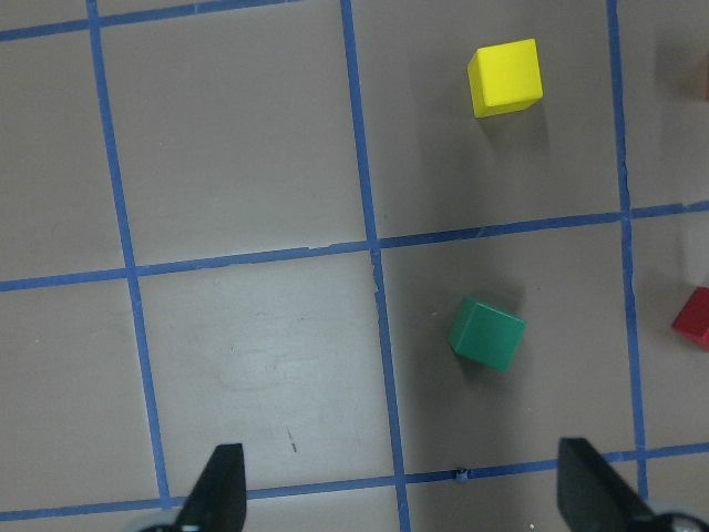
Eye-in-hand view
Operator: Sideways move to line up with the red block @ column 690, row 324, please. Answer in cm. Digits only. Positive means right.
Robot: 29.8
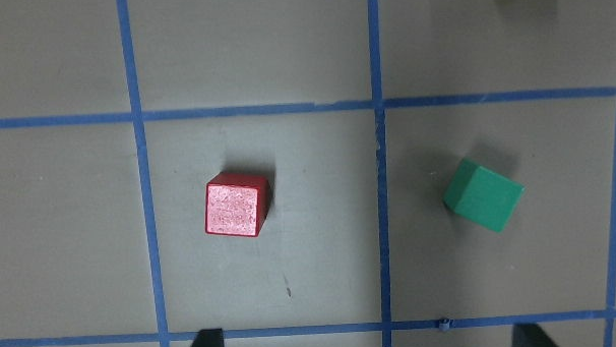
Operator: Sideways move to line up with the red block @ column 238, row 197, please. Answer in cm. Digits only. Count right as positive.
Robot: -9.8
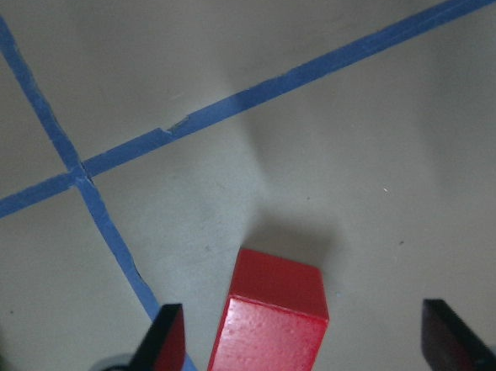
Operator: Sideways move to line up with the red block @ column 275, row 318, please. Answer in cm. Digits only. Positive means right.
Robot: -1.0
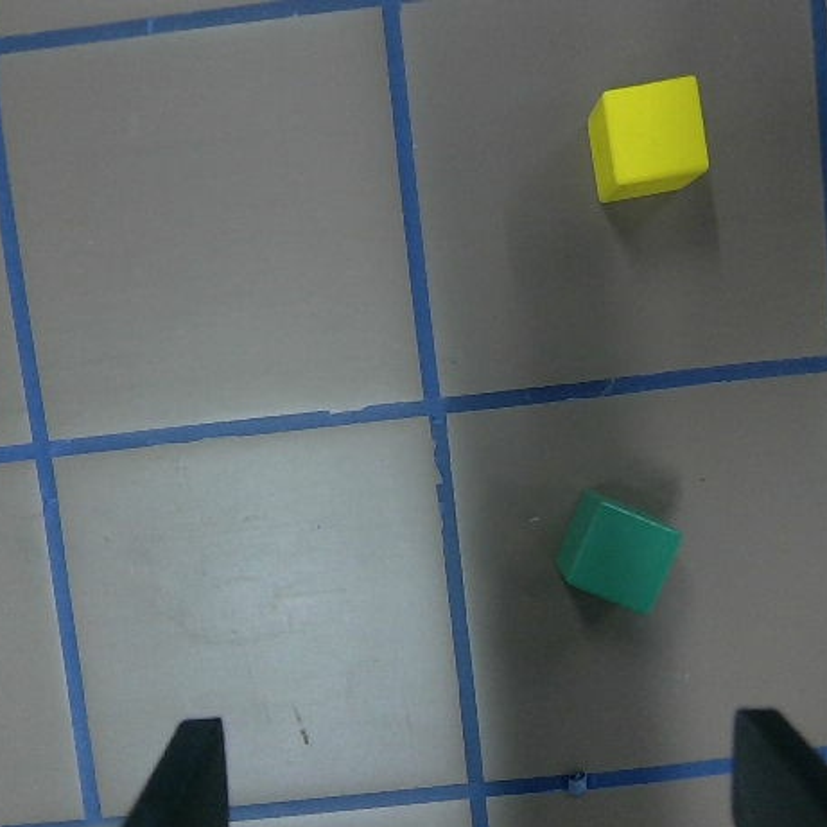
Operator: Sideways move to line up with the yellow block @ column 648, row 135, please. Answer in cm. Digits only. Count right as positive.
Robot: 11.2
